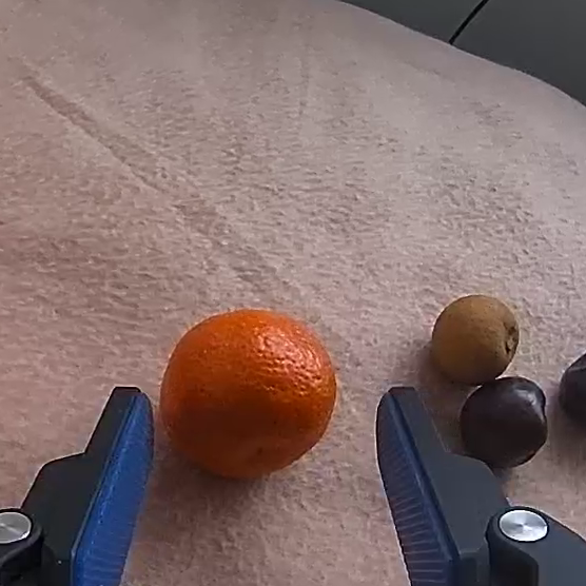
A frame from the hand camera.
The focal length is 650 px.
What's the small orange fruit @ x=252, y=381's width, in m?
0.035 m

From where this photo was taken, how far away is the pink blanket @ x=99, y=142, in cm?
19.7 cm

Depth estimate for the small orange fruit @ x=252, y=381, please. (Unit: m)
0.122 m

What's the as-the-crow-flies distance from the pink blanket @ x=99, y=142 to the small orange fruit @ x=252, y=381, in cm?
10.6 cm

